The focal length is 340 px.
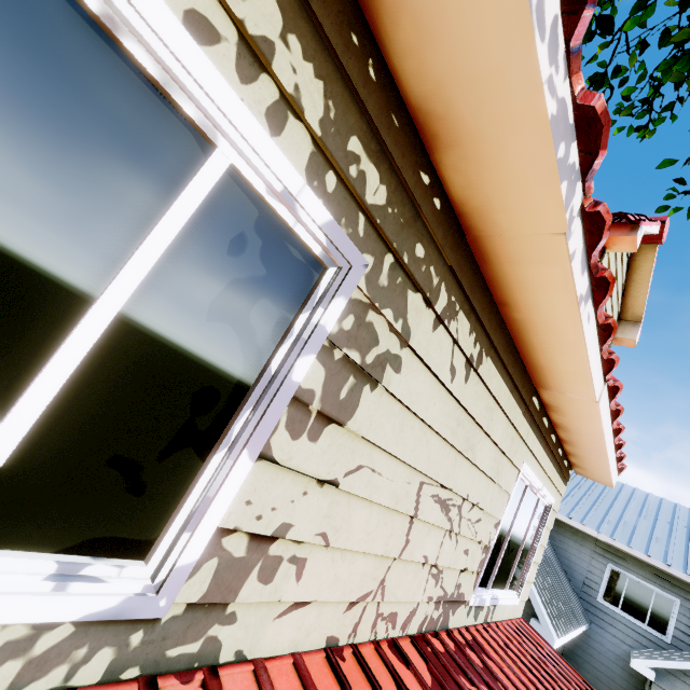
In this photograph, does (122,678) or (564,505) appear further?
(564,505)

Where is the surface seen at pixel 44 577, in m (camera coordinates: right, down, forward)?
(-0.75, 0.58, 0.86)

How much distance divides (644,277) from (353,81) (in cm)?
577

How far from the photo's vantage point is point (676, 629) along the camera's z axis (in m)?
11.4

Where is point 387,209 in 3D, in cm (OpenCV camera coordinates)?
(18, -56, 142)

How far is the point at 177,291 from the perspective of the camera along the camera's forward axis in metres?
0.99

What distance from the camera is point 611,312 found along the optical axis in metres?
4.94

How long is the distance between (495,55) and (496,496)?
313 centimetres

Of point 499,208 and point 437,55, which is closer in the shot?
point 437,55

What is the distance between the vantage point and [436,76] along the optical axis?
1229 millimetres

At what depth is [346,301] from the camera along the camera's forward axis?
1358 millimetres

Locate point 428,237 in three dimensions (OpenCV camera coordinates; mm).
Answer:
(403, -518, 1666)

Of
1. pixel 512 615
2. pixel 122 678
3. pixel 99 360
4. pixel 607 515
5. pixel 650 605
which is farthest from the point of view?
pixel 607 515

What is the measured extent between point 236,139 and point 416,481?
1.90 meters

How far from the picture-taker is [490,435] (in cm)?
265

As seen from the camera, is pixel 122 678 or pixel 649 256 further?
pixel 649 256

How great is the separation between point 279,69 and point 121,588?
157cm

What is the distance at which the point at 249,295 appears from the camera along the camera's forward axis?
1141mm

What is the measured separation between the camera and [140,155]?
2.84 ft

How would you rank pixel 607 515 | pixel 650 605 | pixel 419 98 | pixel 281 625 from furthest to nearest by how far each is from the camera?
1. pixel 607 515
2. pixel 650 605
3. pixel 281 625
4. pixel 419 98

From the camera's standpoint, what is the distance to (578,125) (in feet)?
4.96

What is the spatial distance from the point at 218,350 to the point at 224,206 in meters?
0.44

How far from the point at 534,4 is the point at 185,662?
2.31m
